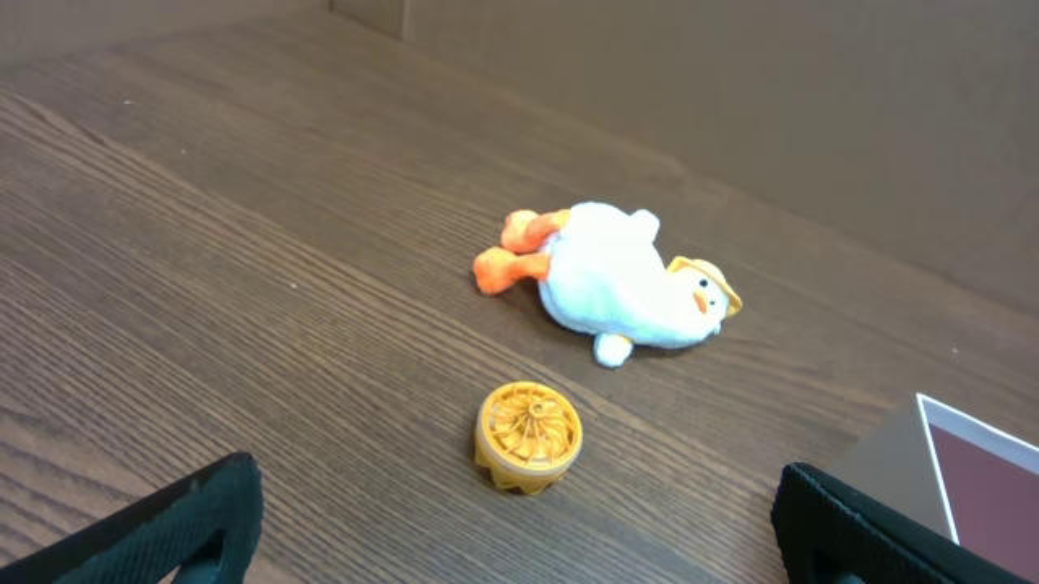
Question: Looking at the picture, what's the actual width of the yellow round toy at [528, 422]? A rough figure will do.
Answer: About 50 millimetres

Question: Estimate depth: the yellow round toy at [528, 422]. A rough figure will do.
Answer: About 251 millimetres

